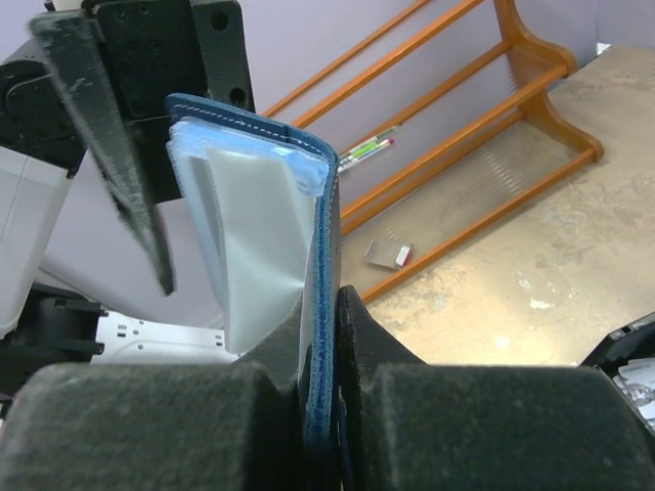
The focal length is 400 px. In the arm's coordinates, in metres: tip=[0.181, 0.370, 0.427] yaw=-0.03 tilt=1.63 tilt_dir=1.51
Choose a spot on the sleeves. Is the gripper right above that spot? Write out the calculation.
Sleeves: pixel (251, 215)
Going straight down, the gripper lands at: (331, 293)
Error right in the image ≈ -0.009 m
Error up in the image ≈ 0.011 m
Image right, in the arm's axes = (cos(yaw), sin(yaw)) = (cos(-0.03), sin(-0.03)) = (1.000, -0.030)
Image up, in the arm's axes = (-sin(yaw), cos(yaw)) = (0.030, 1.000)
Move = error right × image right + error up × image up = -0.009 × (1.000, -0.030) + 0.011 × (0.030, 1.000) = (-0.009, 0.011) m
Goal = tip + move = (0.181, 0.370) + (-0.009, 0.011) = (0.172, 0.381) m
Length of the move = √((-0.009)² + 0.011²) = 0.014 m
Lined up (within 0.02 m)? 0.014 < 0.02, so yes
